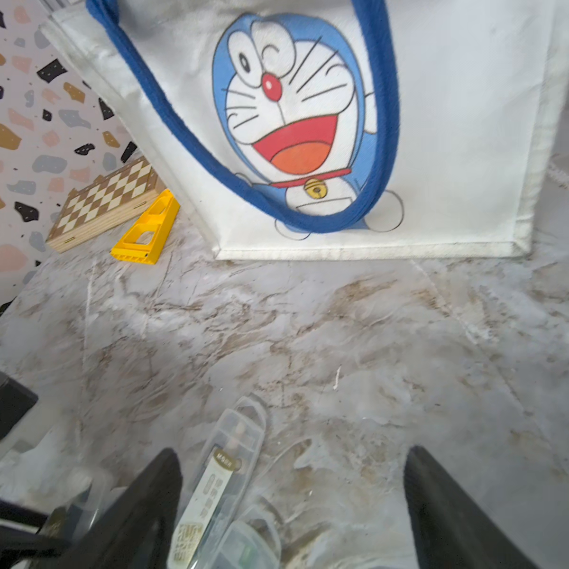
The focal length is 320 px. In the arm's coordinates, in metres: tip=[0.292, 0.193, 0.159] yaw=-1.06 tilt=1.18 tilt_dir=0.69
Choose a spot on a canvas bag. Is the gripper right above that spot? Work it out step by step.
Canvas bag: at (339, 129)
Going straight down, the gripper lands at: (385, 514)
Gap right in the picture: about 0.026 m, ignoring height (the point only appears left of the landing spot because of the viewpoint)
Gap up in the picture: about 0.190 m
Picture right, in the arm's axes = (cos(yaw), sin(yaw)) = (cos(-1.06), sin(-1.06)) = (0.489, -0.872)
Picture up, in the arm's axes = (-sin(yaw), cos(yaw)) = (0.872, 0.489)
Move = gap right * picture right + gap up * picture up = 0.026 * (0.489, -0.872) + 0.190 * (0.872, 0.489) = (0.178, 0.070) m
Goal = tip + move = (0.292, 0.193) + (0.178, 0.070) = (0.470, 0.263) m
Distance to move = sqrt(0.178^2 + 0.070^2) = 0.191 m
Lined up (within 0.02 m)? 0.191 >= 0.02, so no
